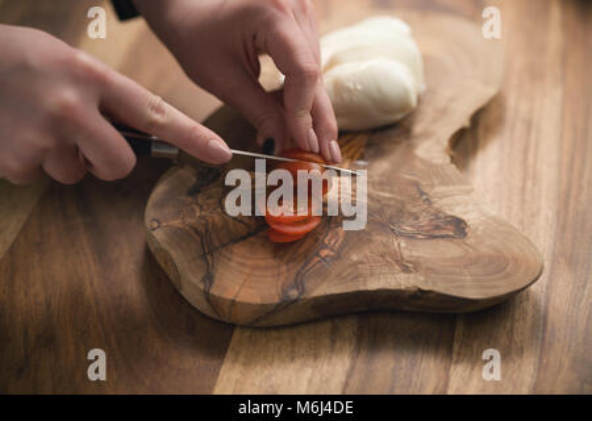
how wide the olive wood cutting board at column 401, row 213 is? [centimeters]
I'd estimate 23cm.

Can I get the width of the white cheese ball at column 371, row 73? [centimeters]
That'd be about 7cm.

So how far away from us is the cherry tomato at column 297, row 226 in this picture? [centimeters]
Maybe 49cm.

